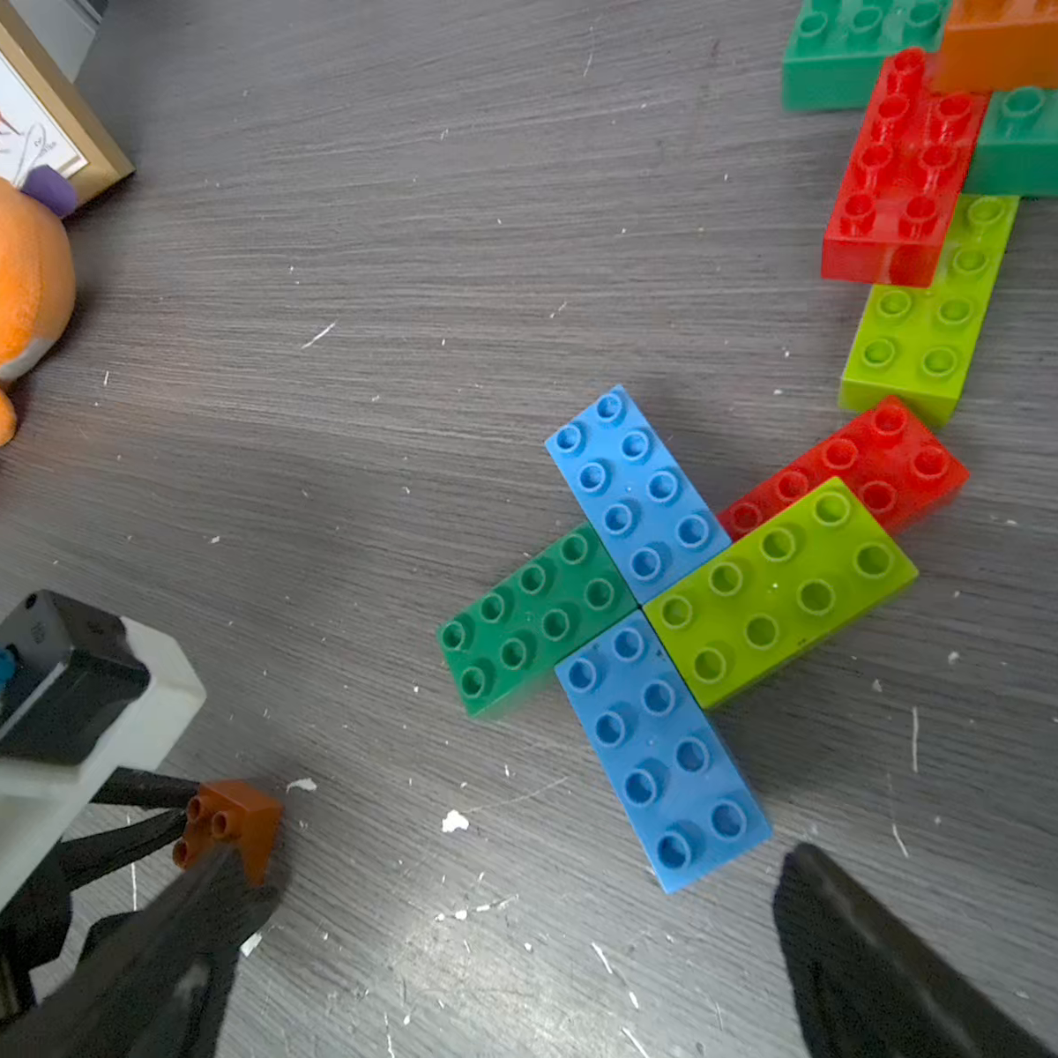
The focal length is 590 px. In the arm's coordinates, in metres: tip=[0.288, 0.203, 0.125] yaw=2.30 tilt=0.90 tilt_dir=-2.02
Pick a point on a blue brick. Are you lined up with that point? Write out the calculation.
Blue brick: at (685, 795)
Spot straight below the gripper: (646, 828)
Gap right in the picture ≈ 0.011 m
Gap up in the picture ≈ 0.008 m
Picture right, in the arm's axes = (cos(yaw), sin(yaw)) = (cos(2.30), sin(2.30)) = (-0.666, 0.746)
Picture up, in the arm's axes = (-sin(yaw), cos(yaw)) = (-0.746, -0.666)
Move = gap right · picture right + gap up · picture up = 0.011 · (-0.666, 0.746) + 0.008 · (-0.746, -0.666) = (-0.013, 0.003) m
Goal = tip + move = (0.288, 0.203) + (-0.013, 0.003) = (0.275, 0.206) m
Distance to move = √((-0.013)² + 0.003²) = 0.013 m
Lined up (within 0.02 m)? 0.013 < 0.02, so yes
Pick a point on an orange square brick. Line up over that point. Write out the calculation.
Orange square brick: at (1008, 46)
Spot straight below the gripper: (646, 828)
Gap right in the picture ≈ 0.116 m
Gap up in the picture ≈ 0.186 m
Picture right, in the arm's axes = (cos(yaw), sin(yaw)) = (cos(2.30), sin(2.30)) = (-0.666, 0.746)
Picture up, in the arm's axes = (-sin(yaw), cos(yaw)) = (-0.746, -0.666)
Move = gap right · picture right + gap up · picture up = 0.116 · (-0.666, 0.746) + 0.186 · (-0.746, -0.666) = (-0.216, -0.037) m
Goal = tip + move = (0.288, 0.203) + (-0.216, -0.037) = (0.072, 0.166) m
Distance to move = √((-0.216)² + (-0.037)²) = 0.219 m
Lined up to begin with (within 0.02 m)? 0.219 ≥ 0.02, so no
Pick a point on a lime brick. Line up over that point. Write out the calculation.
Lime brick: at (814, 567)
Spot straight below the gripper: (646, 828)
Gap right in the picture ≈ 0.049 m
Gap up in the picture ≈ 0.062 m
Picture right, in the arm's axes = (cos(yaw), sin(yaw)) = (cos(2.30), sin(2.30)) = (-0.666, 0.746)
Picture up, in the arm's axes = (-sin(yaw), cos(yaw)) = (-0.746, -0.666)
Move = gap right · picture right + gap up · picture up = 0.049 · (-0.666, 0.746) + 0.062 · (-0.746, -0.666) = (-0.079, -0.005) m
Goal = tip + move = (0.288, 0.203) + (-0.079, -0.005) = (0.209, 0.198) m
Distance to move = √((-0.079)² + (-0.005)²) = 0.079 m
Lined up to begin with (within 0.02 m)? 0.079 ≥ 0.02, so no
